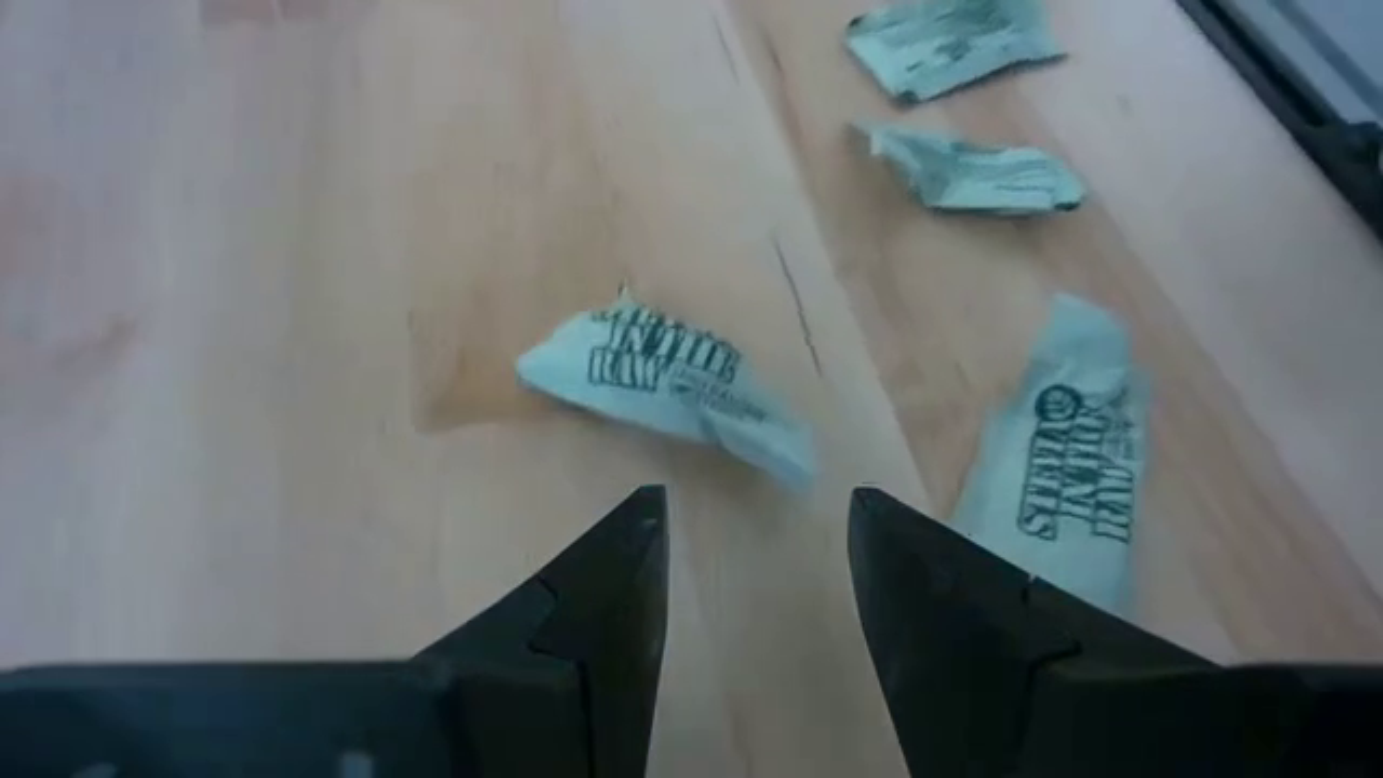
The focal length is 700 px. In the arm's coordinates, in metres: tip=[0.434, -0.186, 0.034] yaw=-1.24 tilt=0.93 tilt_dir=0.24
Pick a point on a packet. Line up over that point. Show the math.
Packet: pixel (673, 387)
Going straight down, the gripper lands at: (746, 551)
Error right in the image ≈ -0.015 m
Error up in the image ≈ 0.020 m
Image right, in the arm's axes = (cos(yaw), sin(yaw)) = (cos(-1.24), sin(-1.24)) = (0.325, -0.946)
Image up, in the arm's axes = (-sin(yaw), cos(yaw)) = (0.946, 0.325)
Move = error right * image right + error up * image up = -0.015 * (0.325, -0.946) + 0.020 * (0.946, 0.325) = (0.014, 0.021) m
Goal = tip + move = (0.434, -0.186) + (0.014, 0.021) = (0.448, -0.165) m
Distance to move = sqrt(0.014^2 + 0.021^2) = 0.025 m
Lined up before the move (within 0.02 m)? 0.025 >= 0.02, so no
